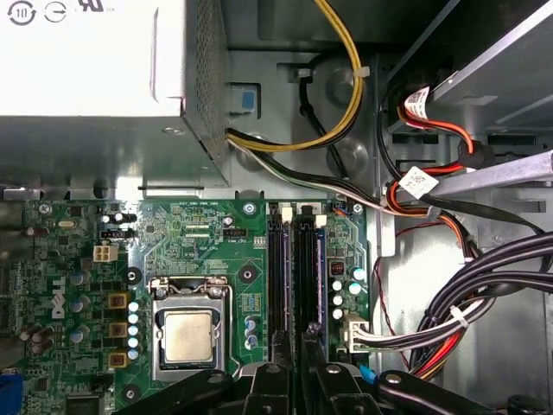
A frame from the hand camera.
<question>Which is the more faraway one, the surface at column 487, row 84 or the silver socket seen at column 188, row 335? Reply in plain English.</question>
<answer>The silver socket seen at column 188, row 335, by depth.</answer>
<question>I'd like the distance from the camera to the surface at column 263, row 135. Reply in plain English.</question>
<answer>9.5 inches, roughly.</answer>
<question>I'd like to know how much farther the surface at column 423, row 307 is than the surface at column 405, row 120 from where the camera is. Reply in plain English.</question>
<answer>Roughly 2.3 inches farther from the camera.</answer>
<question>So how far away from us is the surface at column 99, row 158 in this picture? Reply in plain English.</question>
<answer>Roughly 5.5 inches.</answer>
